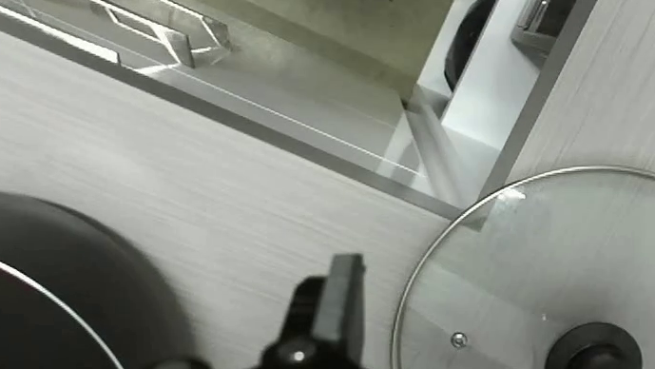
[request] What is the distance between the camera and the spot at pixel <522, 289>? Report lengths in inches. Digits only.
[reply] 17.2
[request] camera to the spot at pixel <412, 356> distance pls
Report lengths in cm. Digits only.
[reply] 45.5
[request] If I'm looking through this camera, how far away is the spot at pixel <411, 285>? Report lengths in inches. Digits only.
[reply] 17.2
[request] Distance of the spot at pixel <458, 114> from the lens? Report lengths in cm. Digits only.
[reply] 87.3
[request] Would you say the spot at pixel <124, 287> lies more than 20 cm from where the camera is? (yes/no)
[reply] yes
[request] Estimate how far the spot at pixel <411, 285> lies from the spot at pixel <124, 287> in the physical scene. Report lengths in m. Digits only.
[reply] 0.167
